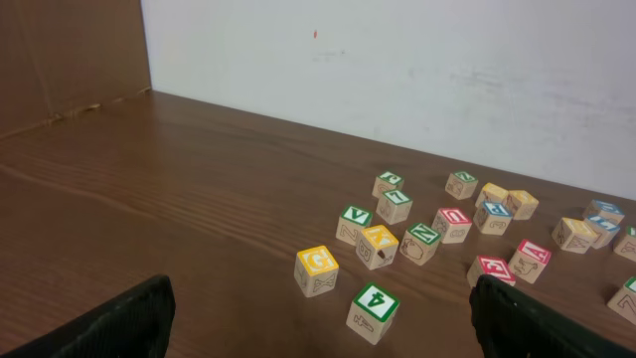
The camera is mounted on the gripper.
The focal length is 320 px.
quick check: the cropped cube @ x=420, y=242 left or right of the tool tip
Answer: Right
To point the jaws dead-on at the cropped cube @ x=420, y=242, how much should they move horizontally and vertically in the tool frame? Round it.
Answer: 10 centimetres to the right, then 13 centimetres down
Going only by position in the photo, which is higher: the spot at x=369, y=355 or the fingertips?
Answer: The fingertips
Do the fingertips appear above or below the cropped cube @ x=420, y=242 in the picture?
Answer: Below
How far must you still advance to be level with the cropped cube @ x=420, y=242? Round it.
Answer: 20 centimetres
